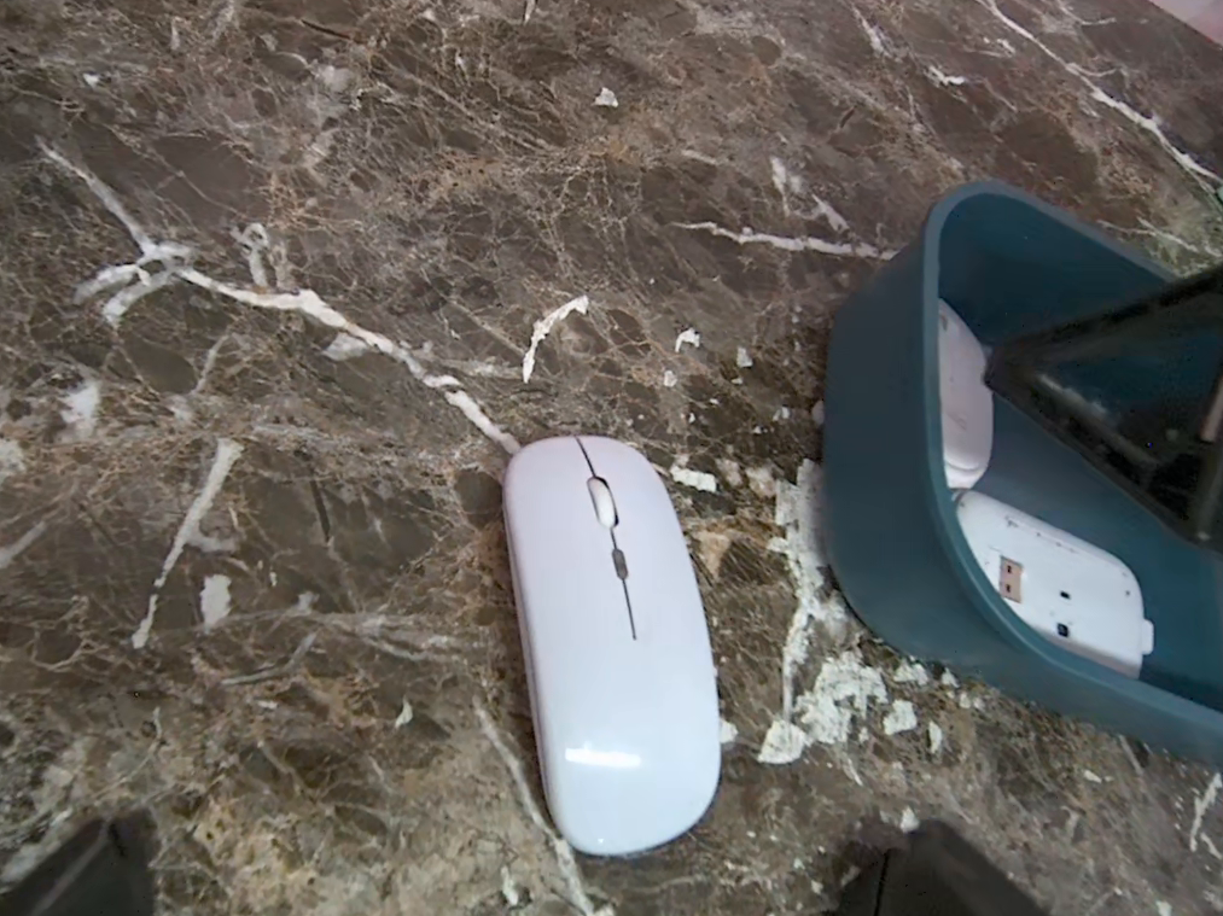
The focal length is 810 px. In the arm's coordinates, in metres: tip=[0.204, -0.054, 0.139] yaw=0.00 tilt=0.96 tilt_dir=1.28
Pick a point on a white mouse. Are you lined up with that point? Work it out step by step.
White mouse: pixel (609, 597)
Going straight down, the gripper lands at: (325, 830)
Offset right in the image ≈ 0.069 m
Offset up in the image ≈ 0.054 m
Image right, in the arm's axes = (cos(yaw), sin(yaw)) = (cos(0.00), sin(0.00)) = (1.000, 0.000)
Image up, in the arm's axes = (-sin(yaw), cos(yaw)) = (0.000, 1.000)
Move = offset right × image right + offset up × image up = 0.069 × (1.000, 0.000) + 0.054 × (0.000, 1.000) = (0.069, 0.054) m
New position = tip + move = (0.204, -0.054) + (0.069, 0.054) = (0.273, 0.000) m
Length of the move = √(0.069² + 0.054²) = 0.088 m
Lined up (within 0.02 m)? 0.088 ≥ 0.02, so no
